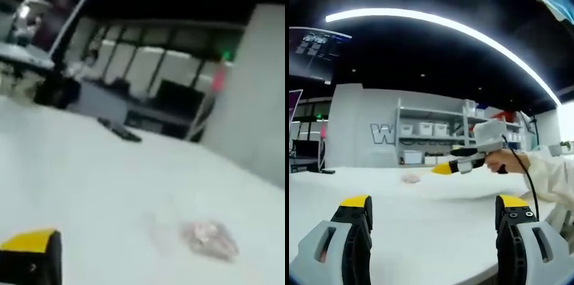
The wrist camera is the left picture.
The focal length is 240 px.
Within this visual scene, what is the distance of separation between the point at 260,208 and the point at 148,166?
30.7 cm

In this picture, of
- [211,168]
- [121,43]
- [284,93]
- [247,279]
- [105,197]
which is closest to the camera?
[247,279]

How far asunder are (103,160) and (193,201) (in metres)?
0.197

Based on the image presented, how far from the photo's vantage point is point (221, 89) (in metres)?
2.808

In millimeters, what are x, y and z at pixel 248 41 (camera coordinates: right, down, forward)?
(1317, -1281, 2611)

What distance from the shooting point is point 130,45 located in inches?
191.79

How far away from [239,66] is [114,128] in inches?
97.02

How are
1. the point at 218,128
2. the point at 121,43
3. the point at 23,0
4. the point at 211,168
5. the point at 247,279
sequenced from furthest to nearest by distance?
the point at 121,43
the point at 23,0
the point at 218,128
the point at 211,168
the point at 247,279

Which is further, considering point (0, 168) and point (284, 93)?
point (284, 93)

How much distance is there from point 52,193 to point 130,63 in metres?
4.839

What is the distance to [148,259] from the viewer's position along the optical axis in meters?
0.243

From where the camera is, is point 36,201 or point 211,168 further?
point 211,168

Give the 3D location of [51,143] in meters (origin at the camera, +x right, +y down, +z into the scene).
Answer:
(-0.181, 0.004, 0.451)

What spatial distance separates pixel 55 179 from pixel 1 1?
5145 mm

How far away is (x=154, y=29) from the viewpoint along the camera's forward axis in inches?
177.70

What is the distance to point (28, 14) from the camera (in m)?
4.122

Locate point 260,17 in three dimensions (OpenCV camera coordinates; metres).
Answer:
(1.501, -1.623, 2.514)

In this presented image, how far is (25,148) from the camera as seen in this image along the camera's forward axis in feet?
1.231

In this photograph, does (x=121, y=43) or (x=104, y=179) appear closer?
(x=104, y=179)

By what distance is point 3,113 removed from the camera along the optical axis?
1.572ft

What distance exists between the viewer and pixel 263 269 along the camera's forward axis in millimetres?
276

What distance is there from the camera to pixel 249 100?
255.8cm

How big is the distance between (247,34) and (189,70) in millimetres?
1409
